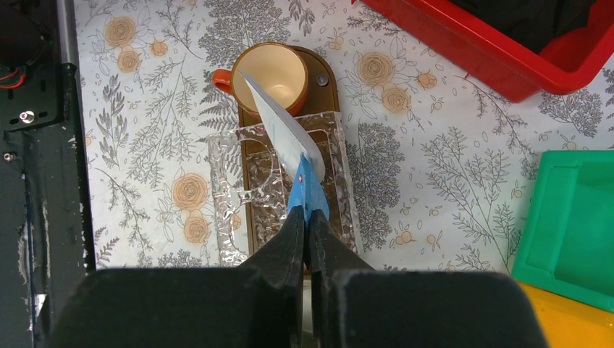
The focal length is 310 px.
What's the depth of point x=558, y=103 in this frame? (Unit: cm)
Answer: Maybe 31.4 cm.
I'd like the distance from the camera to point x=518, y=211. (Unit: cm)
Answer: I'd say 30.3 cm.
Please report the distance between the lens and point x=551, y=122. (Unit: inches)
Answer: 12.3 in or so.
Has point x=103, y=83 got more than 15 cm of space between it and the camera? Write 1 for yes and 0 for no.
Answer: 1
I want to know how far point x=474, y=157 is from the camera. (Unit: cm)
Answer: Roughly 31.3 cm.
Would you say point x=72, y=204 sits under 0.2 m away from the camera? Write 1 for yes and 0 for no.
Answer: 0
